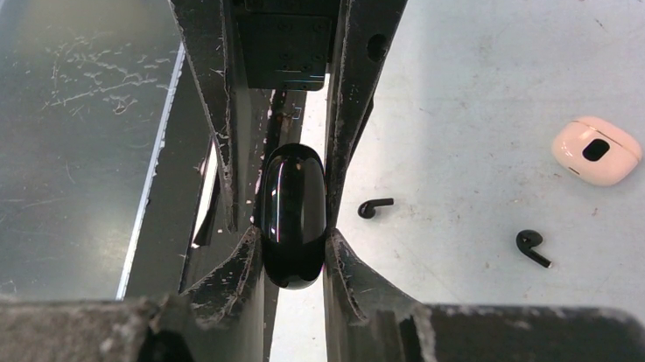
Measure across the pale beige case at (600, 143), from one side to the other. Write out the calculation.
True size: about 4.5 cm
Edges: (579, 176), (613, 125)
Size in the image = sqrt((613 - 579)^2 + (176 - 125)^2) = 61 px
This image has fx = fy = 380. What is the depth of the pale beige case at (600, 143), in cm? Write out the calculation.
Distance from the camera = focal length * true size / size in the image = 380 * 4.5 / 61 = 28.0 cm
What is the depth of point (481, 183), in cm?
31.3
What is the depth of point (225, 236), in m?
0.355
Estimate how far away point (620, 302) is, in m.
0.265
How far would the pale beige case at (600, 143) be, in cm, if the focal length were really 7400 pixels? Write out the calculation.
Distance from the camera = focal length * true size / size in the image = 7400 * 4.5 / 61 = 545.9 cm
